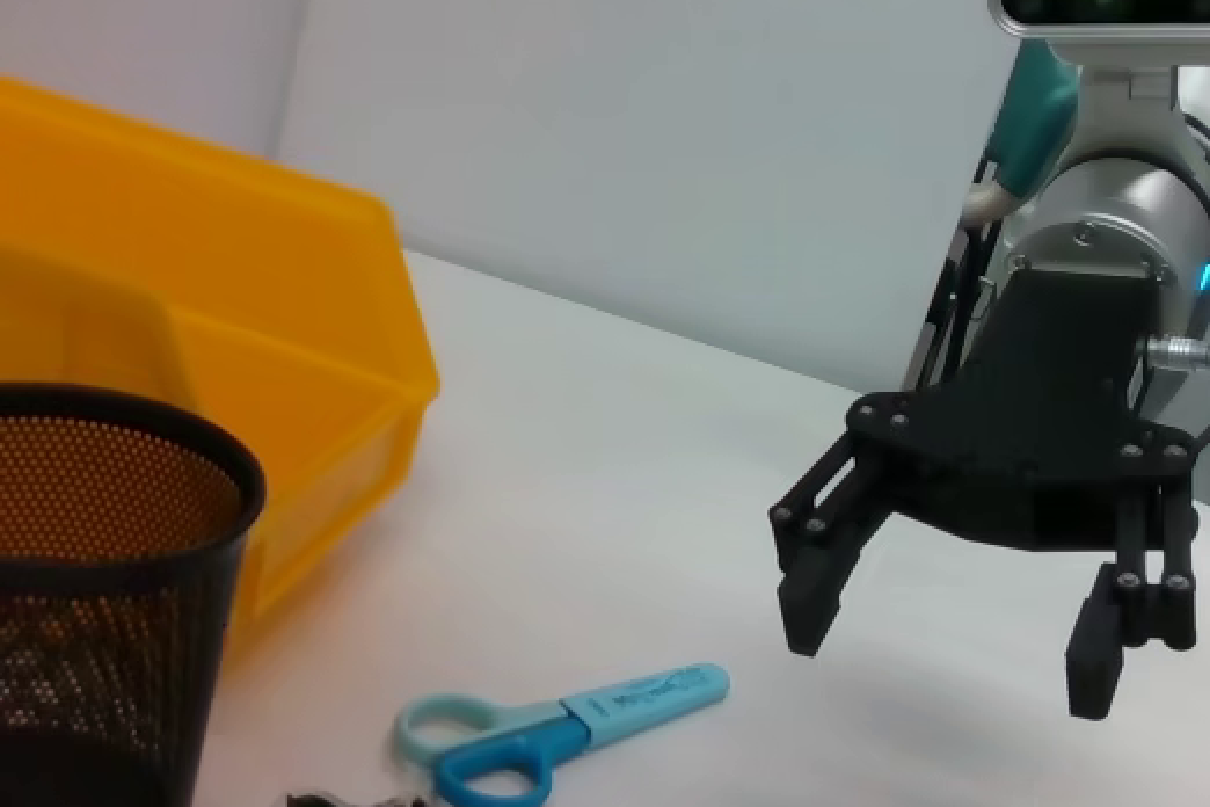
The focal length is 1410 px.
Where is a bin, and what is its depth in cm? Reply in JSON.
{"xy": [235, 339], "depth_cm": 50.1}
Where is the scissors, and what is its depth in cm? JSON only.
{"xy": [557, 731], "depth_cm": 42.6}
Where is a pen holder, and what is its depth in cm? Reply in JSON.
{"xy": [107, 594], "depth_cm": 27.7}
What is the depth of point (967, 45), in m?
0.787
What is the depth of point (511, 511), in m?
0.566
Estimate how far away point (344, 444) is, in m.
0.450
